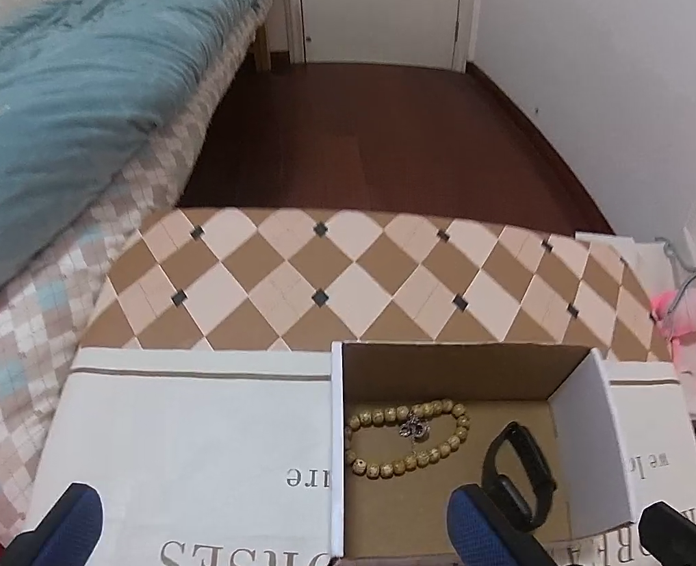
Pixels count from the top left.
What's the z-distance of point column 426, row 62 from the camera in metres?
2.08 m
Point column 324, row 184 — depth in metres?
1.24 m
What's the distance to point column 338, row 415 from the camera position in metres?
0.21 m
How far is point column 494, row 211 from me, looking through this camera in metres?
1.23 m
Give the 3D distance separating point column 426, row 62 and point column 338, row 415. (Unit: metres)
2.32 m
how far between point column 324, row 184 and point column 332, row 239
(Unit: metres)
0.88 m
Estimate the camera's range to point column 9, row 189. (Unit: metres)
0.27 m
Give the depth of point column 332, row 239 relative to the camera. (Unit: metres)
0.40 m
